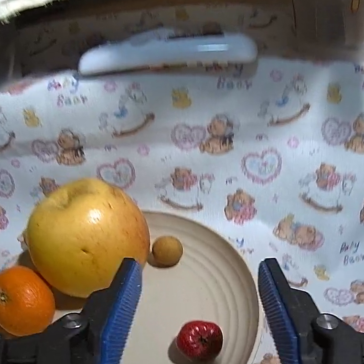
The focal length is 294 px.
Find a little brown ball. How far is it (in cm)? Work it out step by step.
Location: (167, 251)
Edges: (162, 267), (171, 235)
Size in pixels = √((171 − 162)² + (267 − 235)²) = 33 px
Actual size ≈ 2.6 cm
Distance = focal length × actual size ÷ size in pixels = 294 × 2.6 ÷ 33 = 23.2 cm
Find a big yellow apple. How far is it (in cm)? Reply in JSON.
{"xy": [88, 237], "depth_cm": 16.7}
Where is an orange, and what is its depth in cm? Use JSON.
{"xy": [22, 300], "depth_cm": 15.1}
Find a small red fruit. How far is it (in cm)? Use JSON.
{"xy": [199, 338], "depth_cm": 15.1}
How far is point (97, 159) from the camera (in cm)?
25.1
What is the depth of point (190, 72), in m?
0.212
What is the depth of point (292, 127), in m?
0.244
